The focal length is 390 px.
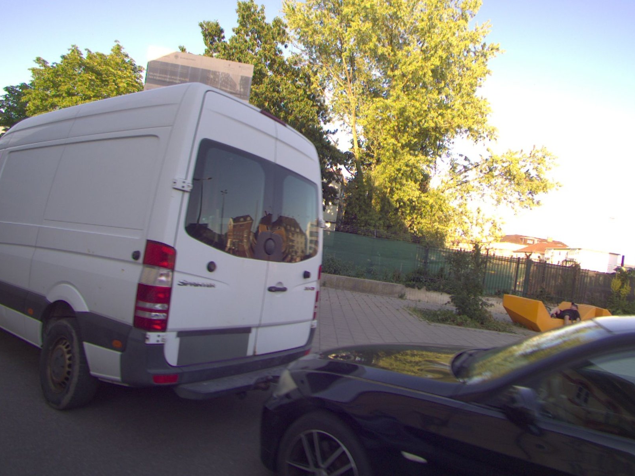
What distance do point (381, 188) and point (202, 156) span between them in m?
26.7

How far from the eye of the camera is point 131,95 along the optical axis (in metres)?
3.49

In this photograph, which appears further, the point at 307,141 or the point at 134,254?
the point at 307,141

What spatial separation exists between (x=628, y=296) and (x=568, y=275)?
3.69 meters

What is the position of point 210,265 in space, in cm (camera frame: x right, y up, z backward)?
(-77, -19, -288)

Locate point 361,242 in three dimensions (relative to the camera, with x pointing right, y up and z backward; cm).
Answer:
(202, -21, -1785)

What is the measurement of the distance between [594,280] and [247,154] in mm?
20498

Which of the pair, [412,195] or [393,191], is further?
[393,191]

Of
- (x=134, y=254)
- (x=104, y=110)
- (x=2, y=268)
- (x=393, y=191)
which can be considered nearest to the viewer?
(x=134, y=254)

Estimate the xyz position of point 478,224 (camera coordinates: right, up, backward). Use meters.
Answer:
(13.07, 1.07, -30.92)

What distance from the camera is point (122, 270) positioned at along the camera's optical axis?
2.85 meters

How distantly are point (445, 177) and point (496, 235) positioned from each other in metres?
6.01

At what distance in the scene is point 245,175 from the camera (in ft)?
15.7

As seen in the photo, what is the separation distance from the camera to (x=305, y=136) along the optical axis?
391 cm

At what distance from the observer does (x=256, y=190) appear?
469 centimetres

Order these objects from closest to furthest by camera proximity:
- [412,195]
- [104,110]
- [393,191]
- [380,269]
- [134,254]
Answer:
[134,254], [104,110], [380,269], [412,195], [393,191]

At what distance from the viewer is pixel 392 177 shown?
2685 centimetres

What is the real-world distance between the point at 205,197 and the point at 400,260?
51.6ft

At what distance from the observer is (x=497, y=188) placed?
30.4 metres

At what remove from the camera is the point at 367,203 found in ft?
100

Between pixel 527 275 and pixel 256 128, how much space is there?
18.3 m

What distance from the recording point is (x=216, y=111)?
3.02 metres

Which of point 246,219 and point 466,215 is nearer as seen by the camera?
point 246,219
